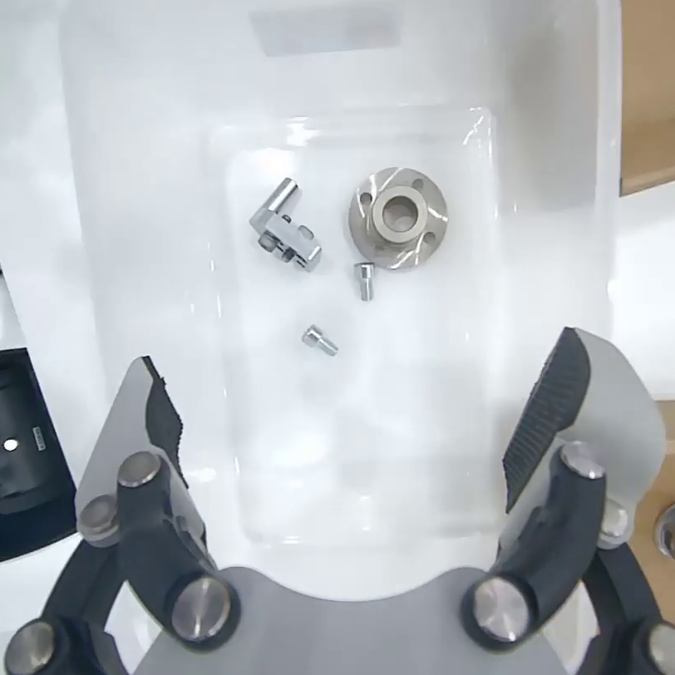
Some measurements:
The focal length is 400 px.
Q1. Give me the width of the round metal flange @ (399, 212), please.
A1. Roughly 2.3 in

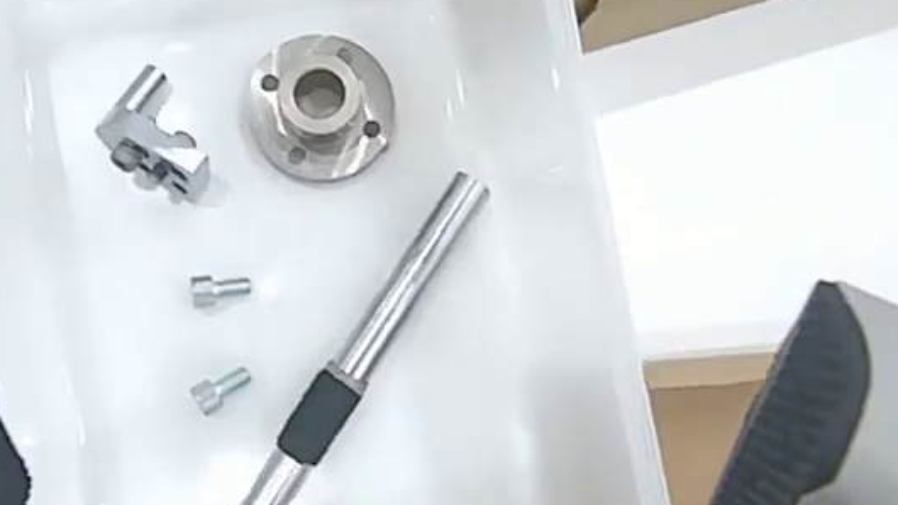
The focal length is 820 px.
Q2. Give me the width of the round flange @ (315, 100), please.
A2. Roughly 2.3 in

